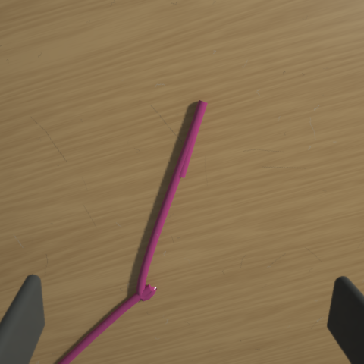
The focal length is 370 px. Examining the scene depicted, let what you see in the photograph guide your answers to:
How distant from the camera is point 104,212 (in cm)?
21.6

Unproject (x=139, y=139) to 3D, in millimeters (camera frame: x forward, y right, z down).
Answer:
(206, -24, -24)

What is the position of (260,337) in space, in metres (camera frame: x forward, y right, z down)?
(0.249, 0.051, 0.102)

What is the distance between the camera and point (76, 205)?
213mm

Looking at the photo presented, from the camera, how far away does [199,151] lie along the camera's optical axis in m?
0.212

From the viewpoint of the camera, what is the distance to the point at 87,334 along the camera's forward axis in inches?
9.32

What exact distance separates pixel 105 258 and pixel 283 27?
16.4cm

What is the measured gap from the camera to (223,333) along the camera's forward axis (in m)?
0.245

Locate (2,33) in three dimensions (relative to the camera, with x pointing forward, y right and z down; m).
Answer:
(0.185, -0.093, -0.076)

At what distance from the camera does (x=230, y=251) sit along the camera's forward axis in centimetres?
23.0

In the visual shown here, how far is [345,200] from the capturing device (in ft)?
0.747

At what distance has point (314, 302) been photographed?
0.245 meters

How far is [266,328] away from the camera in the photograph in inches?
9.73
